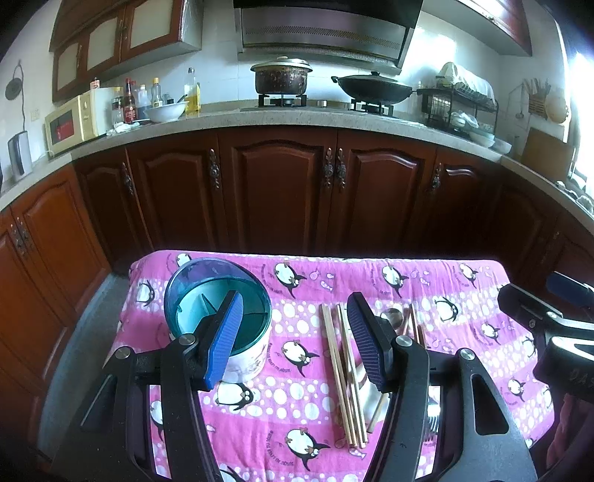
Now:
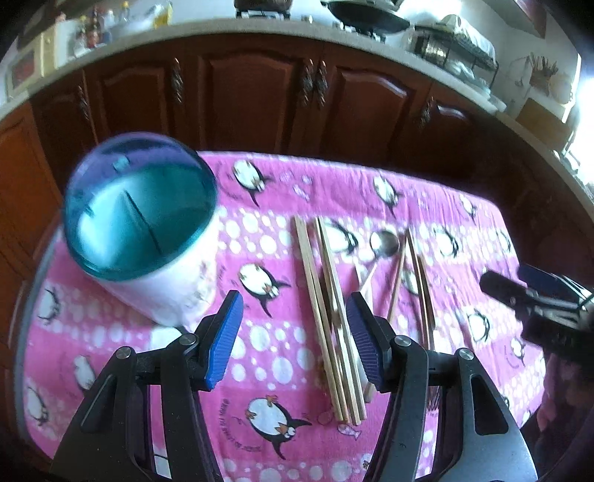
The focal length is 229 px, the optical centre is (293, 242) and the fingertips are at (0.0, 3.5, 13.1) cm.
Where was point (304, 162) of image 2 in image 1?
[328, 262]
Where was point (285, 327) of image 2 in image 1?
[314, 384]
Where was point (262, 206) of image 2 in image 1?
[297, 298]
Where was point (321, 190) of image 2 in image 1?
[341, 284]
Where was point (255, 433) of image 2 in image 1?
[290, 453]
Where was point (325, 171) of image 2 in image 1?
[343, 267]
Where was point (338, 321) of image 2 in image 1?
[351, 379]
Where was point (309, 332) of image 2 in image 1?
[331, 387]
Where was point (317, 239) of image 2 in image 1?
[338, 320]
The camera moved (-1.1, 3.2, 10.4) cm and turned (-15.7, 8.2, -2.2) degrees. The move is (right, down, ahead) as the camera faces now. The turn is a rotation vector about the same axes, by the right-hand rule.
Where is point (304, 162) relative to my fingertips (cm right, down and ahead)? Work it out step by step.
Same point in image 1: (328, 262)
Lens distortion: too large to triangulate
Depth by eye ≈ 29.3 cm
Right of the camera ≈ 1.5 cm
Down from the camera ≈ -10.6 cm
From the fingertips = (right, down, depth) − fingertips = (1.5, -10.6, 29.3) − (0.0, 3.5, 13.1) = (1.5, -14.1, 16.2) cm
If I closed now, would that point be between the fingertips? no
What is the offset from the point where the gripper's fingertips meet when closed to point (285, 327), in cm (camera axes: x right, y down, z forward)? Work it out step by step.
Same point in image 1: (314, 384)
Lens distortion: too large to triangulate
Depth by eye ≈ 20.6 cm
Right of the camera ≈ -0.8 cm
Down from the camera ≈ 8.1 cm
From the fingertips = (right, down, depth) − fingertips = (-0.8, 8.1, 20.6) − (0.0, 3.5, 13.1) = (-0.8, 4.6, 7.5) cm
If I closed now, would that point be between the fingertips? no
